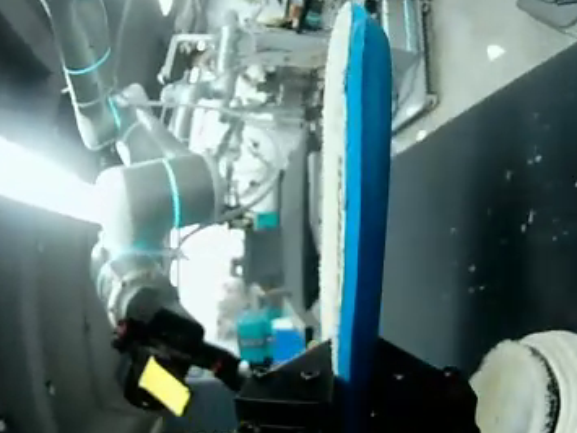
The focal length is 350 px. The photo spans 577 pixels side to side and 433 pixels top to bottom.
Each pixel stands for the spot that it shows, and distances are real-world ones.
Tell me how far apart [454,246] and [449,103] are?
5.032ft

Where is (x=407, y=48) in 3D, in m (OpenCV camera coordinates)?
(0.624, -0.945, 1.667)

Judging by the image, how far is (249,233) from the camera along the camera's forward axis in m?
2.35

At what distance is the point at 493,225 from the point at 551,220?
0.198ft

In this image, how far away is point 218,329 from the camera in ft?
16.84

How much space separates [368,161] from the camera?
70 mm

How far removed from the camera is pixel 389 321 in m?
0.42

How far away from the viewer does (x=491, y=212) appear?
22.5 centimetres

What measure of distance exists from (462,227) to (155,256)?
35.9 cm

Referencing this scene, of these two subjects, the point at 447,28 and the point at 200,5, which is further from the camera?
the point at 200,5

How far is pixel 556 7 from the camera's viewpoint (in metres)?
0.57

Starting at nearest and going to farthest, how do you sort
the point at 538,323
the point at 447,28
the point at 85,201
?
the point at 538,323 → the point at 447,28 → the point at 85,201

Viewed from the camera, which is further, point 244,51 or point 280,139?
point 280,139

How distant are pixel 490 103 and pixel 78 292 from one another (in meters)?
4.55

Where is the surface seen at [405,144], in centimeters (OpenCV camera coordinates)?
(72.4, -45.9, 203.6)

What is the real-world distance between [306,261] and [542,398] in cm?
121.7

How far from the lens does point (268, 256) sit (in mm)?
2308

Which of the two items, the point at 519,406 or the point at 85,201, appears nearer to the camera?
the point at 519,406

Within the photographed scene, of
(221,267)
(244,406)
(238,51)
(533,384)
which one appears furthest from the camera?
(221,267)

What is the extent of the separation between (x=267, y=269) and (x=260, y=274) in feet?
0.18

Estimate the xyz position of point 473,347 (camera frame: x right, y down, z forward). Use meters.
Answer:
(0.146, 0.108, 0.234)

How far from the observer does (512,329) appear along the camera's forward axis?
19.0cm

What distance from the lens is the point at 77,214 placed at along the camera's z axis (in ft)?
8.14
